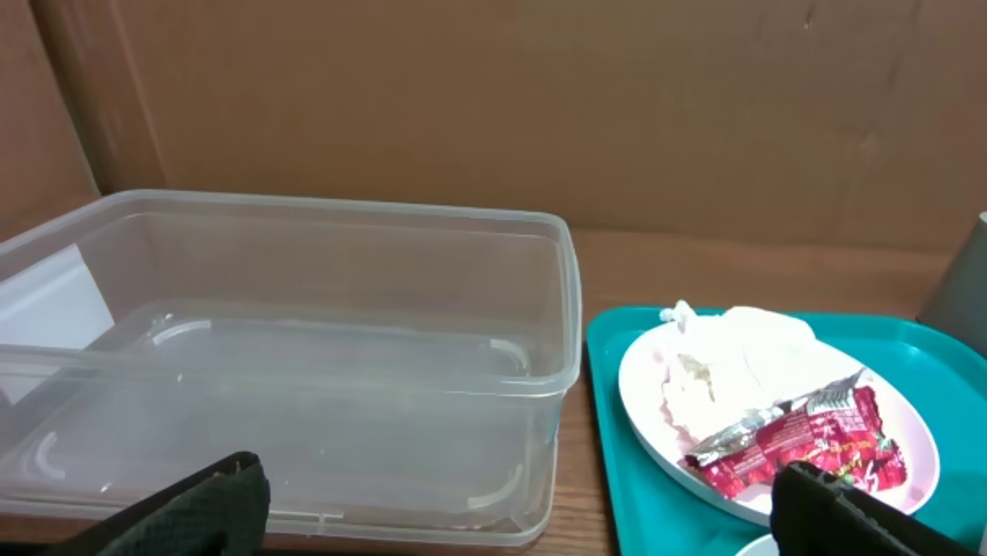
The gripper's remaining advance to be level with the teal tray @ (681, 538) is 0.118 m.
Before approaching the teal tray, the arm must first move 0.082 m to the right and 0.159 m down.
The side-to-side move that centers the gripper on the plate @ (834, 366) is 0.221 m to the right.
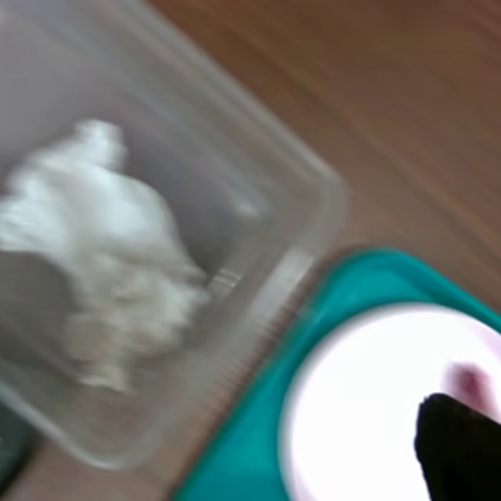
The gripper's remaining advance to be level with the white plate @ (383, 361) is 0.183 m.
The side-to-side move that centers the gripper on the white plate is 0.125 m to the right.
